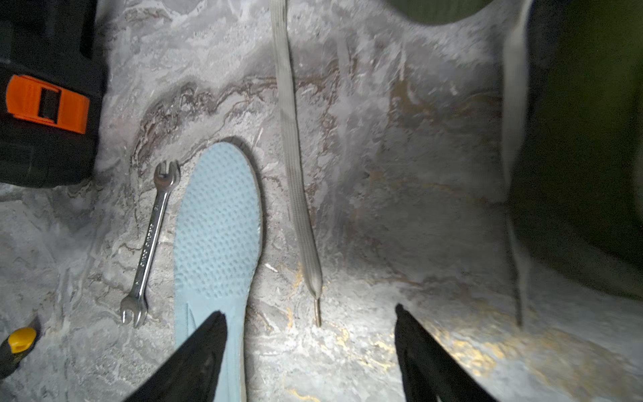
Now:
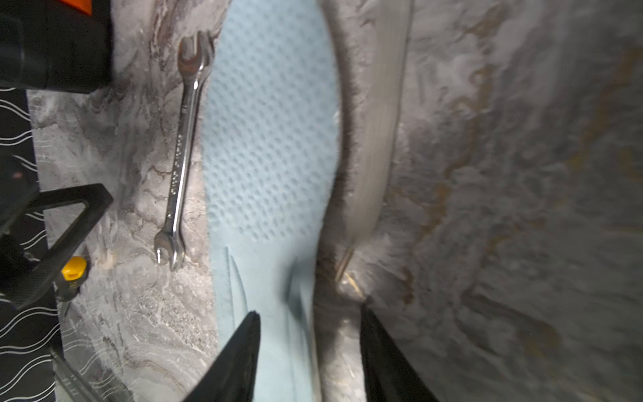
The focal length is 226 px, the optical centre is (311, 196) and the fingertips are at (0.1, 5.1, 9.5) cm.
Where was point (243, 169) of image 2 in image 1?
[203, 250]
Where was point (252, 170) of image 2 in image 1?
[209, 251]
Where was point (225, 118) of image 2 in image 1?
[193, 216]
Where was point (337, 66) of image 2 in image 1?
[260, 204]
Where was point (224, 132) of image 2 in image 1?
[192, 225]
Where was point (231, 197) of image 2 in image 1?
[193, 268]
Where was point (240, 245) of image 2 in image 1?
[197, 302]
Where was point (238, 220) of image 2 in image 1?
[197, 284]
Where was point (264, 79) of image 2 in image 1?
[220, 198]
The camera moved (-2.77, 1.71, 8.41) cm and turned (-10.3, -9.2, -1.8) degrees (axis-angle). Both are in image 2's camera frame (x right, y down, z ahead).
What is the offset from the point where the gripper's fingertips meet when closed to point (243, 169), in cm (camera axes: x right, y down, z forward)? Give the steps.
Match in image 1: (203, 250)
Lens distortion: small, but non-square pixels can throw off triangulation
Depth ≈ 11.4 cm
Right of the camera = (x - centre x) × depth / focal length = (243 - 311) × 11.4 / 226 = -3.4 cm
Down from the camera = (y - centre y) × depth / focal length = (169 - 196) × 11.4 / 226 = -1.4 cm
Offset = (right, down, depth) - fingertips = (-3.4, -1.4, 11.4) - (0.1, 5.1, 9.5) = (-3.5, -6.5, 1.9) cm
Would closing now pinch that exact spot? no
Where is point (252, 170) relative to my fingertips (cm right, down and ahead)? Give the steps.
Match in image 1: (209, 251)
Lens distortion: small, but non-square pixels can throw off triangulation
Depth ≈ 11.2 cm
Right of the camera = (x - centre x) × depth / focal length = (252 - 311) × 11.2 / 226 = -2.9 cm
Down from the camera = (y - centre y) × depth / focal length = (170 - 196) × 11.2 / 226 = -1.3 cm
Offset = (right, down, depth) - fingertips = (-2.9, -1.3, 11.2) - (0.1, 5.1, 9.5) = (-3.0, -6.4, 1.7) cm
Would closing now pinch that exact spot? no
